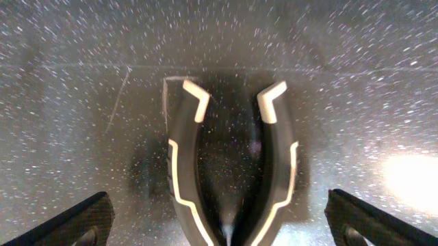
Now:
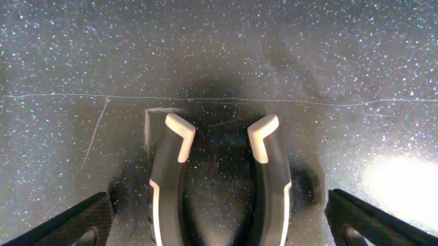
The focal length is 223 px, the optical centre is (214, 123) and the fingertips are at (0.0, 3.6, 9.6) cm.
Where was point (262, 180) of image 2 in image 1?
[270, 140]
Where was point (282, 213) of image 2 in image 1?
[288, 170]
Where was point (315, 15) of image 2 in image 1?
out of view
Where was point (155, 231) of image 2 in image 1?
[173, 186]
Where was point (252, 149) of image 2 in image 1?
[261, 113]
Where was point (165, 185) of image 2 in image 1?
[183, 143]
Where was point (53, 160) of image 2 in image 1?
[80, 125]
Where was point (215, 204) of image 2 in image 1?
[227, 166]
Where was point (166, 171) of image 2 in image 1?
[184, 130]
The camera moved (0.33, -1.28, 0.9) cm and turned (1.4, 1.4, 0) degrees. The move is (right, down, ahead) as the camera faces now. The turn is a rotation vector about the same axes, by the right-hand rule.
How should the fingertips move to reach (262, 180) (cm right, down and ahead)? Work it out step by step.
Match in image 1: (270, 140)
Lens distortion: small
Without the rotation = (270, 140) rotated by (-1.4, -1.4, 0) degrees = (264, 145)
Parallax in y = 145 - 180 = -35 px
Pixels from centre = 145 - 123 = 22 px
Depth = (focal length * move down - pixels from centre * move ahead) / parallax = (223 * (-1.28) - 22 * 0.9) / (-35) = (-285.44 - 19.8) / (-35) = -305.24 / (-35) = 8.7 cm
Right of the camera = (x - centre x) * depth / focal length = (262 - 214) * 8.7 / 223 = 1.9 cm
Down from the camera = (y - centre y) * depth / focal length = (180 - 123) * 8.7 / 223 = 2.2 cm
From the fingertips = (right, down, depth) - fingertips = (1.9, 2.2, 8.7) - (0.0, 3.6, 9.6) = (1.9, -1.4, -0.9) cm
Would the fingertips close on that exact spot? maybe
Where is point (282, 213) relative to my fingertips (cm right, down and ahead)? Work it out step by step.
Match in image 1: (288, 170)
Lens distortion: small
Without the rotation = (288, 170) rotated by (-1.4, -1.4, 0) degrees = (282, 175)
Parallax in y = 175 - 213 = -38 px
Pixels from centre = 175 - 123 = 52 px
Depth = (focal length * move down - pixels from centre * move ahead) / parallax = (223 * (-1.28) - 52 * 0.9) / (-38) = (-285.44 - 46.8) / (-38) = -332.24 / (-38) = 8.7 cm
Right of the camera = (x - centre x) * depth / focal length = (282 - 214) * 8.7 / 223 = 2.7 cm
Down from the camera = (y - centre y) * depth / focal length = (213 - 123) * 8.7 / 223 = 3.5 cm
From the fingertips = (right, down, depth) - fingertips = (2.7, 3.5, 8.7) - (0.0, 3.6, 9.6) = (2.7, -0.1, -0.9) cm
Would the fingertips close on that exact spot? maybe
